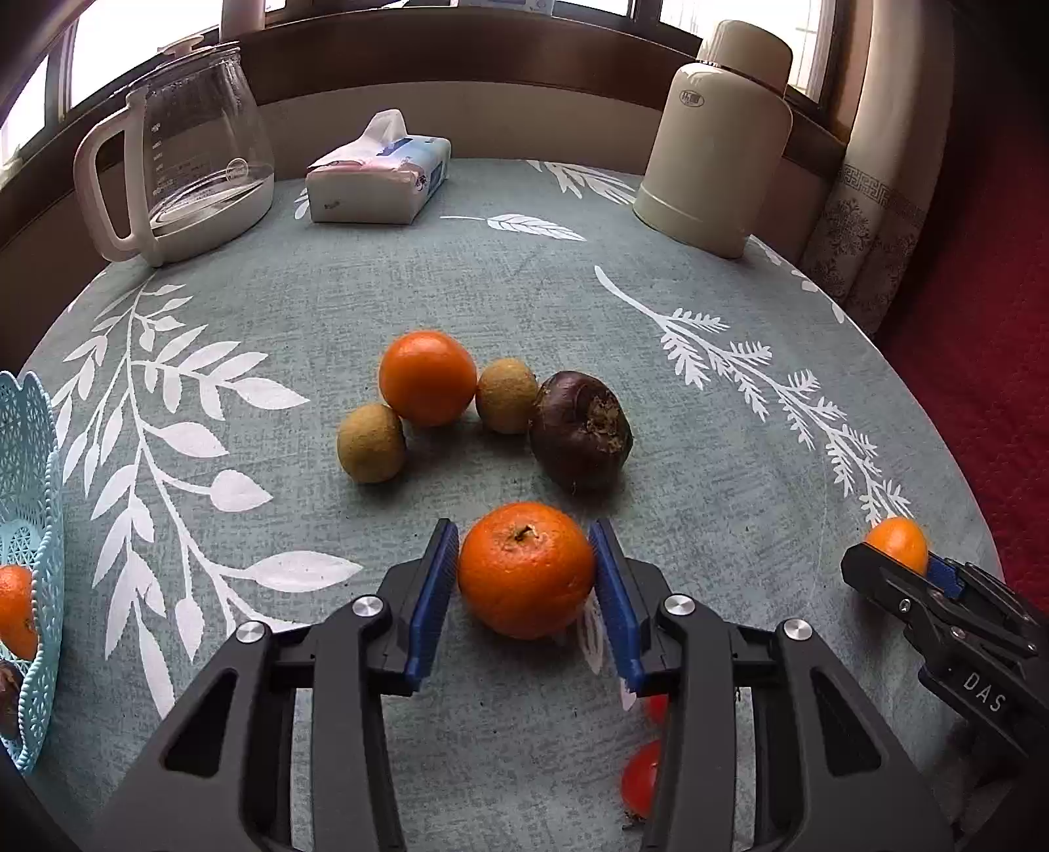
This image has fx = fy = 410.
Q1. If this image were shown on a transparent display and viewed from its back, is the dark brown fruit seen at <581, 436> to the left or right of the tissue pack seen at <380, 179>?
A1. left

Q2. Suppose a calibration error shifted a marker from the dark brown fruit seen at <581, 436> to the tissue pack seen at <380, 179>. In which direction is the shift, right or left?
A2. left

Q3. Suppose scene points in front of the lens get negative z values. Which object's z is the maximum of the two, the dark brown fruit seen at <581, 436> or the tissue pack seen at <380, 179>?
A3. the dark brown fruit

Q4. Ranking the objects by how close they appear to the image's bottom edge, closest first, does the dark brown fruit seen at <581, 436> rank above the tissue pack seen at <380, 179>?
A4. yes

